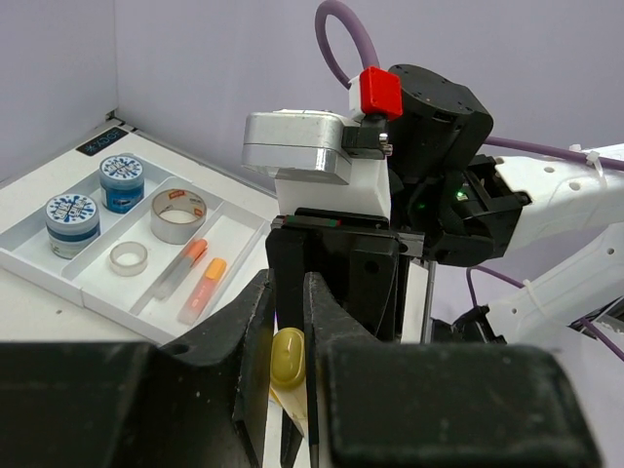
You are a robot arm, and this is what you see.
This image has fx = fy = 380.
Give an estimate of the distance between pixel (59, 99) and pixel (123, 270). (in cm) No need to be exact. ~37 cm
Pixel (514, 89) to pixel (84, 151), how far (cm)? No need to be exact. ~74 cm
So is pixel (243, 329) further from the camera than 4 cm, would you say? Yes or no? yes
